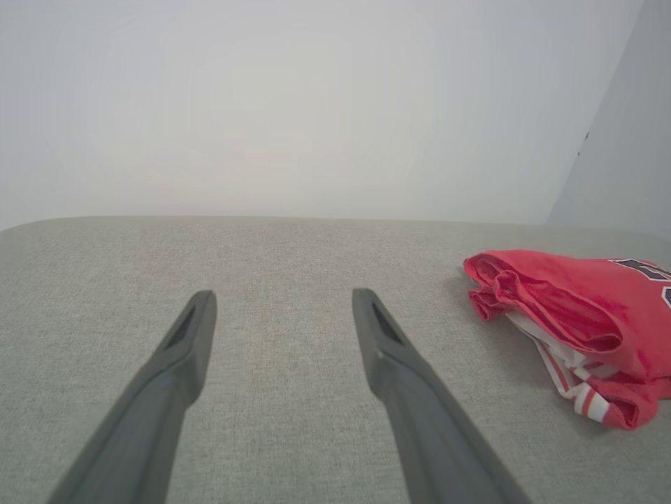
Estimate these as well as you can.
The estimated depth of the spot at pixel [377, 269] from the camera is thirty-seven centimetres.
The distance from the camera to the spot at pixel [39, 458] is seventeen centimetres.
The range from the camera to the spot at pixel [422, 245] is forty-four centimetres.
The camera sees the spot at pixel [345, 157] at a depth of sixty-six centimetres.
The distance between the lens and the spot at pixel [447, 252] is forty-three centimetres.
Between the spot at pixel [447, 252] and the spot at pixel [39, 458], the distance is forty-one centimetres.
